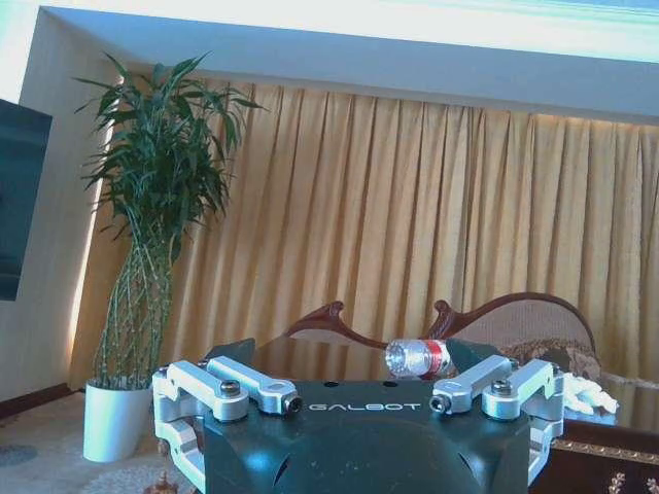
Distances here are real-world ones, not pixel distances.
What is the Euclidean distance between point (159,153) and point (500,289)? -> 87.6 inches
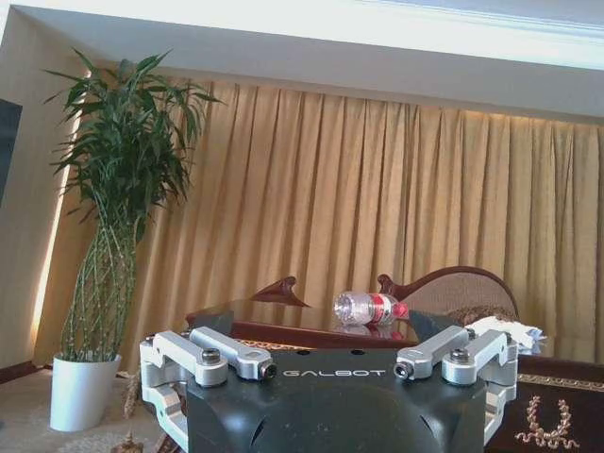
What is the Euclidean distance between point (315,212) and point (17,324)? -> 84.9 inches
